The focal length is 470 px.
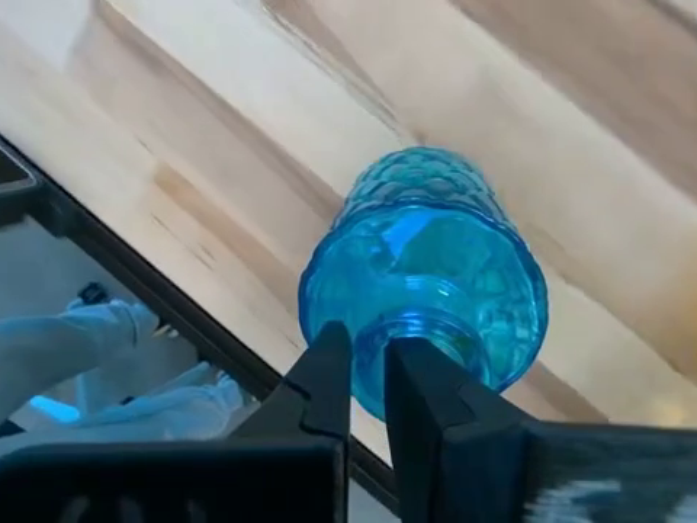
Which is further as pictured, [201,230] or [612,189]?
[201,230]

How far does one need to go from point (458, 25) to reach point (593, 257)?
4.32 inches

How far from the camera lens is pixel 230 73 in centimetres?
21.1

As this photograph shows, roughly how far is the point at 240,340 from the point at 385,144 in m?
0.125

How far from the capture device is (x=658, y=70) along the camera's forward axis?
0.180 m

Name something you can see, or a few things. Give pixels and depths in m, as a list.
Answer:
- blue bottle (426, 298): 0.114 m

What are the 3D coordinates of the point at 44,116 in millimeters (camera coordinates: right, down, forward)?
(-160, -76, 236)

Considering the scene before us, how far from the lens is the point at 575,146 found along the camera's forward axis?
0.631 ft

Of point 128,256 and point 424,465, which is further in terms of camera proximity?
point 128,256

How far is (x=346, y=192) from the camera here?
21.5 centimetres

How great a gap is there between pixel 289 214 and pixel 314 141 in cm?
3.6

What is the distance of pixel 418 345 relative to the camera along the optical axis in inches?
3.61

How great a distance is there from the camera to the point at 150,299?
0.826 feet

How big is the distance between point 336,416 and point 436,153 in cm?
14.5

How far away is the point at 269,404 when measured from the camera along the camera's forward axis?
0.219 ft

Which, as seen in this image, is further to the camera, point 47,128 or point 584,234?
point 47,128

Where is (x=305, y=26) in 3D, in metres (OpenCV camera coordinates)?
(-0.019, -0.100, 0.200)

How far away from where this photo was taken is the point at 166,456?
0.112ft
